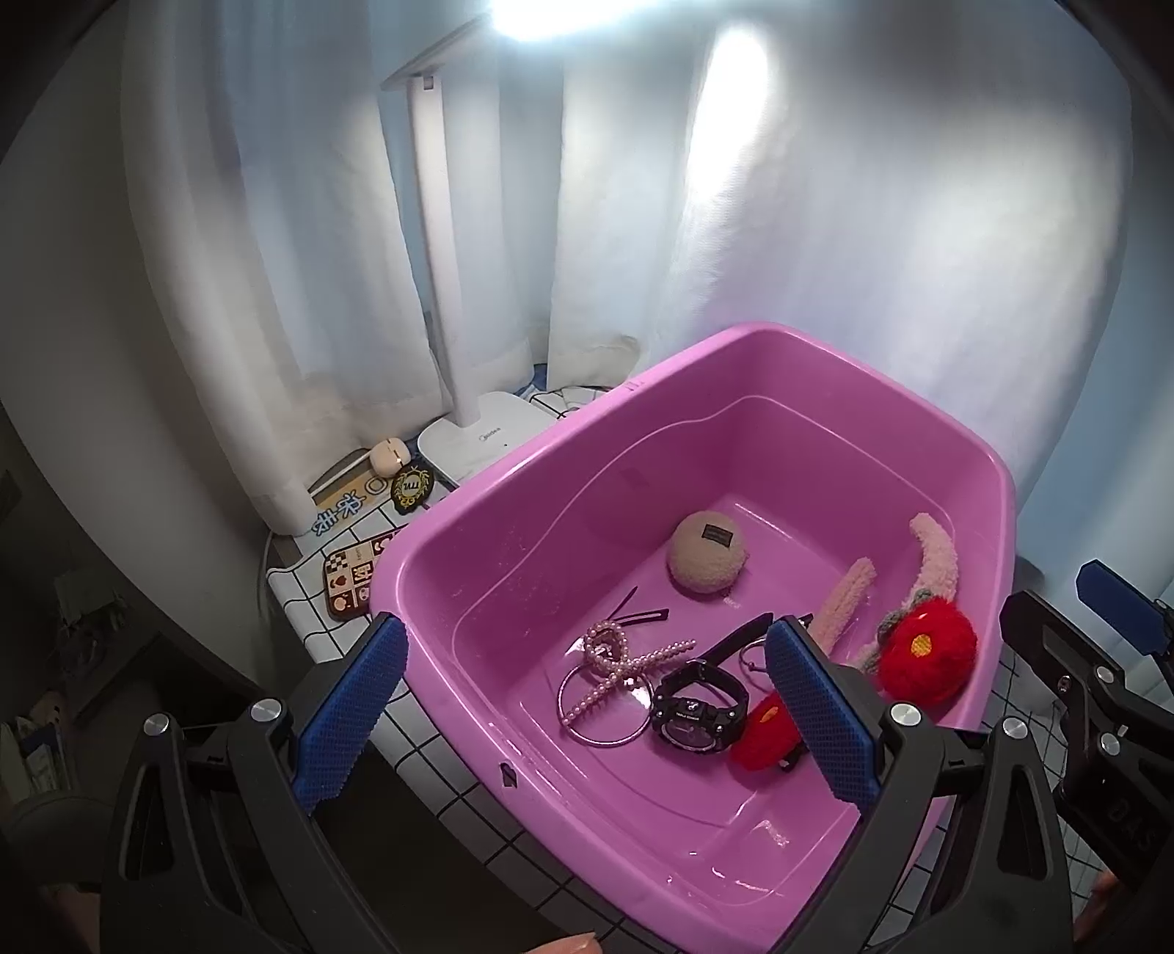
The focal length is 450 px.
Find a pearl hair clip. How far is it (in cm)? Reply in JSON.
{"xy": [624, 661], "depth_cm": 31.1}
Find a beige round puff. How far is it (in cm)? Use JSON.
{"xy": [709, 551], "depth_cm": 35.2}
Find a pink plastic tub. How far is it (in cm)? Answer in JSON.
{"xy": [551, 529], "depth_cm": 25.8}
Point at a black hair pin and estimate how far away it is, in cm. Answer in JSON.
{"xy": [643, 615], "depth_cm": 35.2}
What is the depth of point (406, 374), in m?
0.43
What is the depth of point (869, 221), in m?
0.25
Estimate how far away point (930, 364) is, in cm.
26.4
